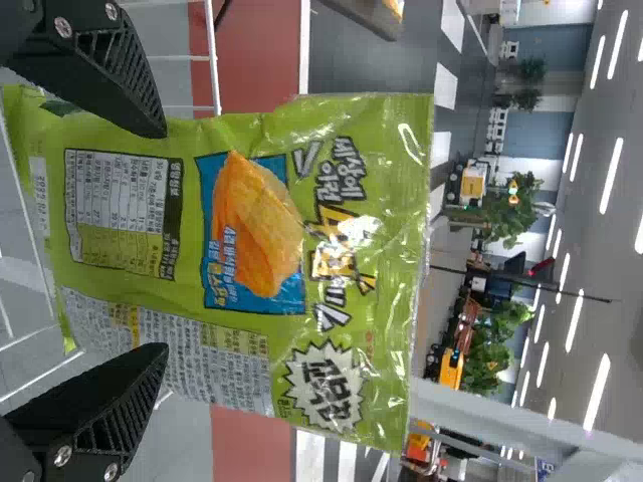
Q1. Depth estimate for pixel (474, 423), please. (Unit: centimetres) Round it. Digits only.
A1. 21

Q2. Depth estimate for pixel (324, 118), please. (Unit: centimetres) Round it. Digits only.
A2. 16

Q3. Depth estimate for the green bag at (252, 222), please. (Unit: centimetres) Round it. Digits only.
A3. 17

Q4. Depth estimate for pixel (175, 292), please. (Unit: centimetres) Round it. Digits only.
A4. 19

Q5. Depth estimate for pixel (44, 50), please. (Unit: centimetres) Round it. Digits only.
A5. 10

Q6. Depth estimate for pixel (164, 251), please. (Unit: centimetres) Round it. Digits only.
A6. 19

